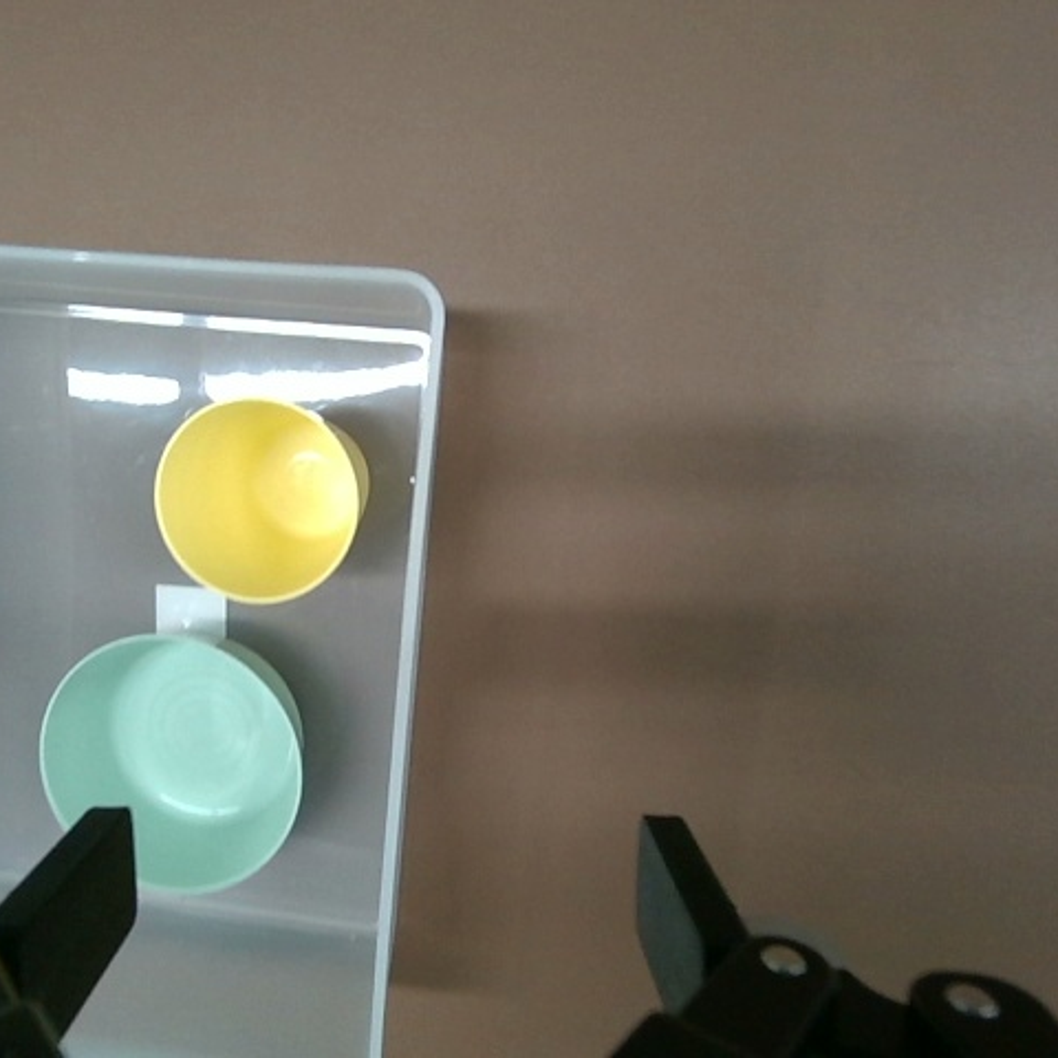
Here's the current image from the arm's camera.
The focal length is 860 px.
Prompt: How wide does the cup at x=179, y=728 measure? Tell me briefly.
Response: 11.6 centimeters wide.

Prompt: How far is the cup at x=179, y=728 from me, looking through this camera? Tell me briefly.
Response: 41.9 centimeters or so.

